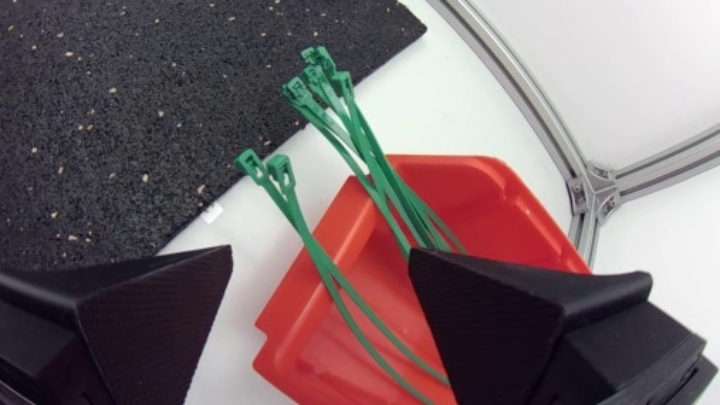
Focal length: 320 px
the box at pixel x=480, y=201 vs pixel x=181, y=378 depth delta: 10.8cm
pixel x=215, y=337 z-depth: 18.3cm
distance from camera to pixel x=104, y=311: 4.1cm
